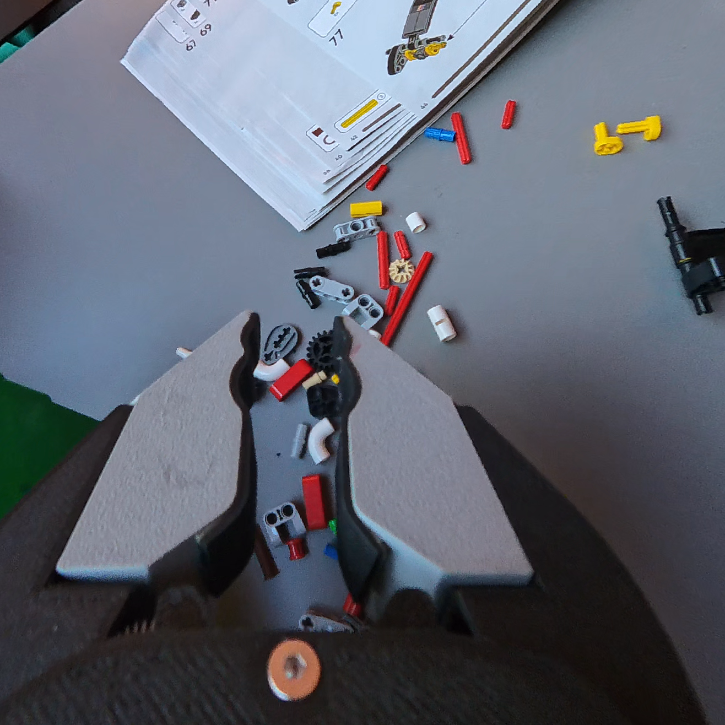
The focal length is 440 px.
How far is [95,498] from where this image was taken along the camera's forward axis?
2.68 inches

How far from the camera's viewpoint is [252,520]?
7.7 cm

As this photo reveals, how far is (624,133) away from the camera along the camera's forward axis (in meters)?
0.243

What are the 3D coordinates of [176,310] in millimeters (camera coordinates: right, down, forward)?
(-103, -28, 230)

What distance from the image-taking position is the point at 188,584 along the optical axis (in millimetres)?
64

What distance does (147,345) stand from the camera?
0.225 m

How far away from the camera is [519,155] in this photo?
24.5cm

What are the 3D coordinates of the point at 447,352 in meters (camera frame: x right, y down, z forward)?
(0.037, -0.004, 0.219)

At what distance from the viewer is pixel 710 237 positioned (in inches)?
8.86

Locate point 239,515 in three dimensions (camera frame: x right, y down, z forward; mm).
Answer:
(-21, 25, 70)

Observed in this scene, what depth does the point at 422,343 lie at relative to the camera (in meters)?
0.221

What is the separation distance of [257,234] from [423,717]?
9.05 inches

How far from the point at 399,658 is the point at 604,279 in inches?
8.48

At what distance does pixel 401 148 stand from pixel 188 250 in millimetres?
131

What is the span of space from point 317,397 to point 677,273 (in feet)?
0.566

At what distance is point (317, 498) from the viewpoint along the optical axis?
7.71 inches
